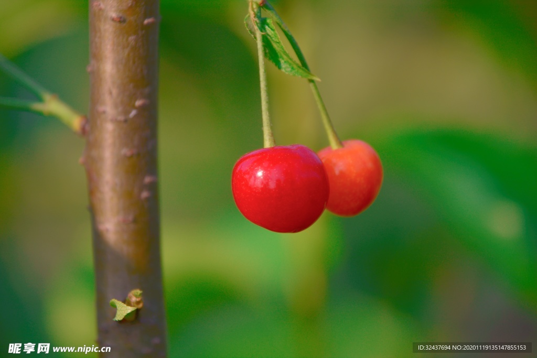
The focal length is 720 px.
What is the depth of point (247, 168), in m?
0.160
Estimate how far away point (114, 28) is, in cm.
16.4
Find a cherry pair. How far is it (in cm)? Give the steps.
Location: (305, 183)
Endpoints: (233, 194), (382, 173)
Span in pixels = √((382 − 233)² + (194 − 173)²) = 150 px
True span ≈ 3.3 cm
Distance from the camera = focal length × true span / span in pixels = 720 × 3.3 / 150 = 15.8 cm
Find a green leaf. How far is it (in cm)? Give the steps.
Location: (277, 49)
Endpoints: (247, 15), (314, 80)
Span in pixels = √((314 − 247)² + (80 − 15)²) = 93 px
True span ≈ 2.0 cm
Distance from the camera = focal length × true span / span in pixels = 720 × 2.0 / 93 = 15.5 cm
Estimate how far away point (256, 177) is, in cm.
15.8
